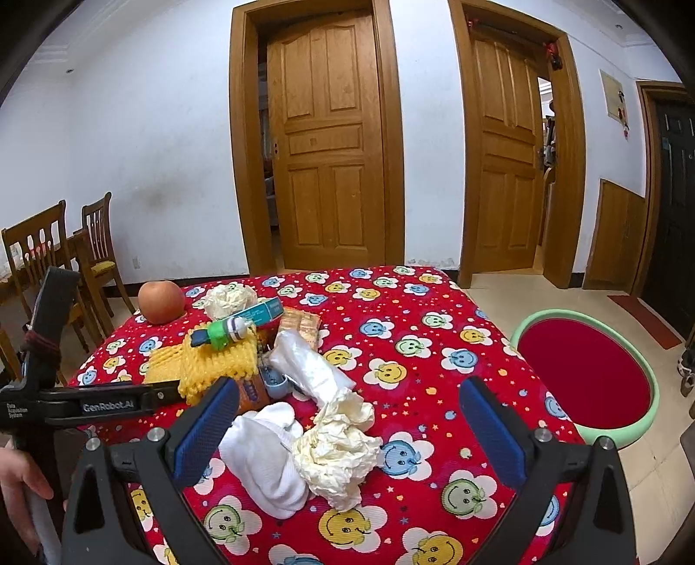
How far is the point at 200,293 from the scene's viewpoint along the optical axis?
1.337ft

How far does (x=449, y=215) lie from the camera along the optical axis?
1.409 metres

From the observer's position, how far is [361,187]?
1588 mm

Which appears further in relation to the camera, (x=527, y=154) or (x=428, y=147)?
(x=527, y=154)

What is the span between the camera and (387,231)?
1.575m

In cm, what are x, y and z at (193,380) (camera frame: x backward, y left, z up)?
(-15.5, 10.6, -5.3)

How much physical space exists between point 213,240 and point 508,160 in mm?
2115

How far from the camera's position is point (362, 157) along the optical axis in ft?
4.900

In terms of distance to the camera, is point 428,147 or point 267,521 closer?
point 267,521

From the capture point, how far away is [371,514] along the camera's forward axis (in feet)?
0.391

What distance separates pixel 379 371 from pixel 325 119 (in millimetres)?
1737

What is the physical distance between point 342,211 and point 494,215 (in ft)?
3.553

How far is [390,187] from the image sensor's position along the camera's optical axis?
1364 mm

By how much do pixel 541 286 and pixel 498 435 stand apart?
6.760ft

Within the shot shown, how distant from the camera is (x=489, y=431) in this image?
0.248 ft

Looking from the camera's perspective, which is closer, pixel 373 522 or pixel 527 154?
pixel 373 522

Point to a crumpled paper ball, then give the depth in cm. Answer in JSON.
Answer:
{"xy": [337, 452], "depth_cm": 11.7}

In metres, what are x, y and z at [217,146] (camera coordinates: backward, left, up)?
(-1.269, 0.792, 0.939)
